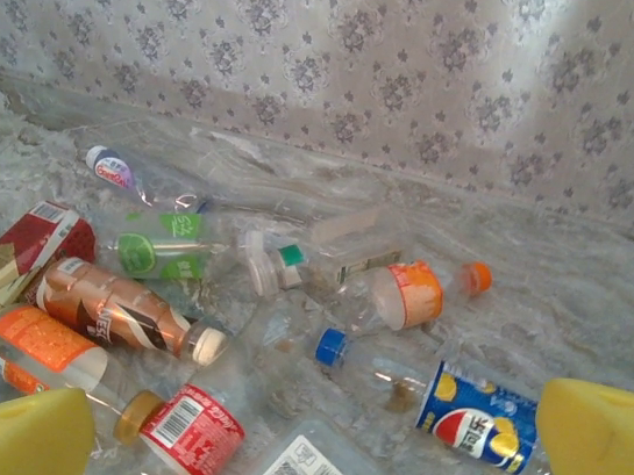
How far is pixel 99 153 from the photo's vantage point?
1.744 ft

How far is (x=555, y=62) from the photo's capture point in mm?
465

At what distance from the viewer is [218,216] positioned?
0.532 m

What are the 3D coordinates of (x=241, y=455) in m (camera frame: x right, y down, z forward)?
(-0.060, 0.172, 0.355)

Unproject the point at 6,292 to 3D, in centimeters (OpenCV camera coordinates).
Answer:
(-27.0, 4.8, 38.7)

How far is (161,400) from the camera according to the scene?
1.130 feet

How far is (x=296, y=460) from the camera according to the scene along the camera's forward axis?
0.306m

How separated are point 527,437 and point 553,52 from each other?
36.9cm

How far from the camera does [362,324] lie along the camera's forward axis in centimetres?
39.7

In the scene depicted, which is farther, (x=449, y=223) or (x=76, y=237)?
(x=449, y=223)

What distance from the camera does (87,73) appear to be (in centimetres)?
69.7

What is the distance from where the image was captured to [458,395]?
0.334 meters

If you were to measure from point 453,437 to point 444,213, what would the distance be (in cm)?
28.5

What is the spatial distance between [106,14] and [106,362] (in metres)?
0.492

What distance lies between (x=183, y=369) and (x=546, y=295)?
368mm

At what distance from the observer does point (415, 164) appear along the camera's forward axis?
609mm

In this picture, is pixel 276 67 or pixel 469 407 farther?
pixel 276 67

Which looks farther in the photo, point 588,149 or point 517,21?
point 588,149

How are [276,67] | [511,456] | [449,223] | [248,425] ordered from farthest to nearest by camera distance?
[276,67] → [449,223] → [248,425] → [511,456]

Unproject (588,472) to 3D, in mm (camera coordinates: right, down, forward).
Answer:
(47, 41, 79)

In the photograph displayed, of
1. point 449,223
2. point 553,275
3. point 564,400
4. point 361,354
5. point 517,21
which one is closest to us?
point 564,400

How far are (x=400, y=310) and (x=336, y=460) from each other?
141 mm

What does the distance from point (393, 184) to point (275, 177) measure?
153 mm
